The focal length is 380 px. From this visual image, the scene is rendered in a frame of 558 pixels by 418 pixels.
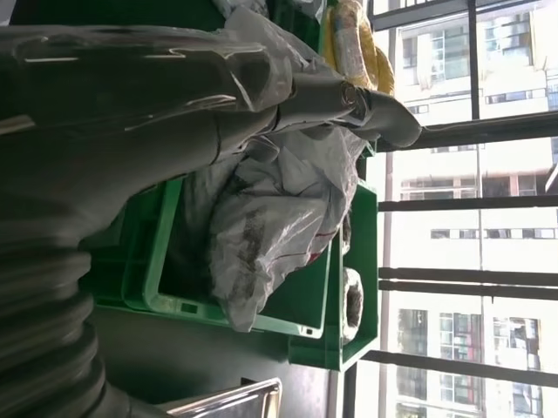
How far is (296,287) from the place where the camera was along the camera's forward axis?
0.665 meters

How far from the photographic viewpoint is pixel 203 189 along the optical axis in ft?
1.433

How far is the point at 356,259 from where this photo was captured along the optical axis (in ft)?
3.175

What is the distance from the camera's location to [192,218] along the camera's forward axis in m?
0.439

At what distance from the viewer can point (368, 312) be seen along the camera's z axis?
3.099 ft

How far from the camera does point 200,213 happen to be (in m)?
0.439
